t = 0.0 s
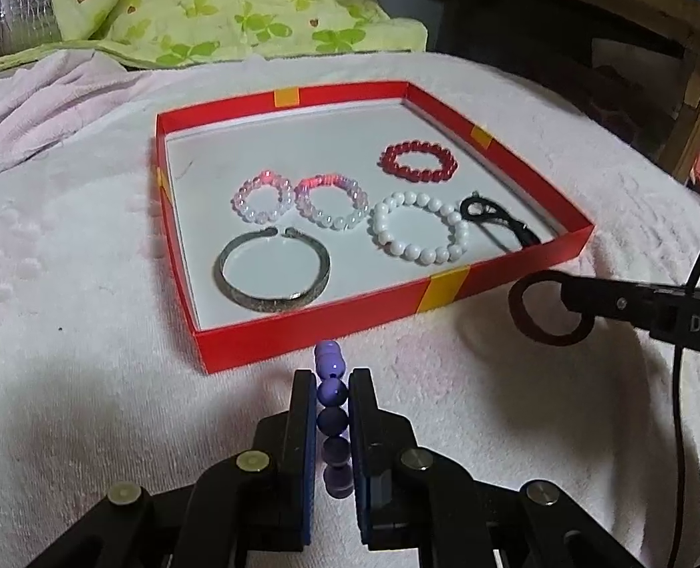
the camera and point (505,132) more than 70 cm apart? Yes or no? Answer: No.
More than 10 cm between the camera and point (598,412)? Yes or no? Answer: Yes.
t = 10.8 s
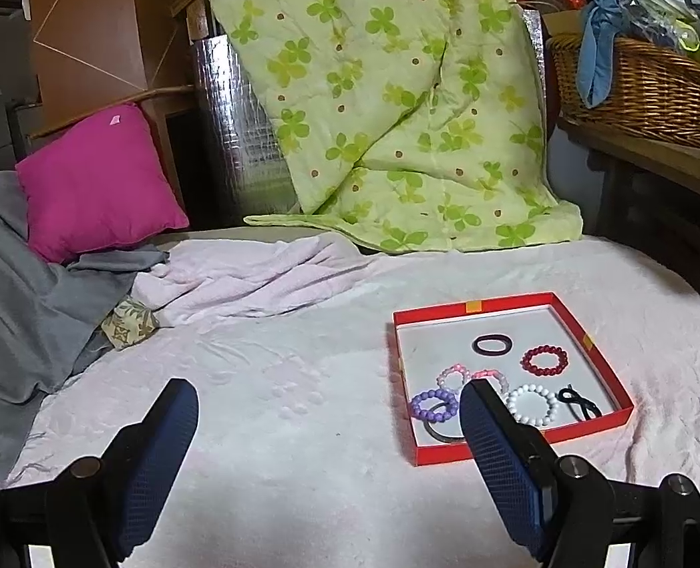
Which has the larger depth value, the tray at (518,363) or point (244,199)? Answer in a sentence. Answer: From the camera's viewpoint, the farther of the tray at (518,363) and point (244,199) is point (244,199).
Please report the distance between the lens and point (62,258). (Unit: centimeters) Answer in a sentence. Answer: The depth of point (62,258) is 74.5 cm.
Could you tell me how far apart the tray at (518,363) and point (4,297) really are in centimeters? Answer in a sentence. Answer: The estimated distance from point (4,297) to the tray at (518,363) is 89.6 cm.
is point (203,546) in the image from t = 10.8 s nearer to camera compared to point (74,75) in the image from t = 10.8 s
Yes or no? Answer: Yes.
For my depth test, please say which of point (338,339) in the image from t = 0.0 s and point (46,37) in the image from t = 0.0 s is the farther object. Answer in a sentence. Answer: Between point (338,339) in the image from t = 0.0 s and point (46,37) in the image from t = 0.0 s, the greater distance from the camera belongs to point (46,37) in the image from t = 0.0 s.
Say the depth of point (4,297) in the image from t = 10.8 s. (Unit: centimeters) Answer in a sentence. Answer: Point (4,297) in the image from t = 10.8 s appears at a camera distance of 58.3 cm.
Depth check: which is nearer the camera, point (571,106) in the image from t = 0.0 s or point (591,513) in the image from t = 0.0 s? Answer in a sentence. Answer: Between point (571,106) in the image from t = 0.0 s and point (591,513) in the image from t = 0.0 s, the one that comes first in depth is point (591,513) in the image from t = 0.0 s.
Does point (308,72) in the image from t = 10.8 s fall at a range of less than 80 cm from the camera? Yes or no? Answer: No.
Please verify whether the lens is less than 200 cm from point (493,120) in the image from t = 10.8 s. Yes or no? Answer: Yes.
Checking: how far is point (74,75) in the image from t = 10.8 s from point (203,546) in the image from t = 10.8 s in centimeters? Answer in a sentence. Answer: Point (74,75) in the image from t = 10.8 s and point (203,546) in the image from t = 10.8 s sit about 115.0 cm from each other.
